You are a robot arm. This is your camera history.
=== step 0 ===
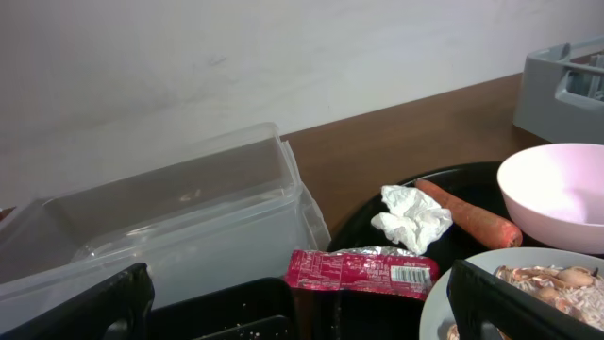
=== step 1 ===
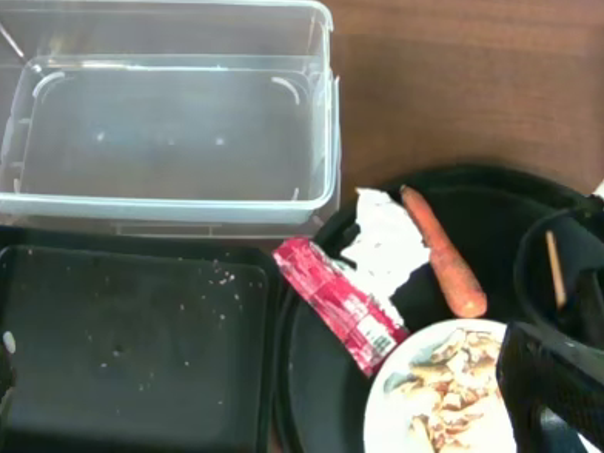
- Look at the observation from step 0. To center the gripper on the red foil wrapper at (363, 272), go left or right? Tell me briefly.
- Looks like right.
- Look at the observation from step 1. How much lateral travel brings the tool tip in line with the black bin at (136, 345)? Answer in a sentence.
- It comes to 107 millimetres to the left.
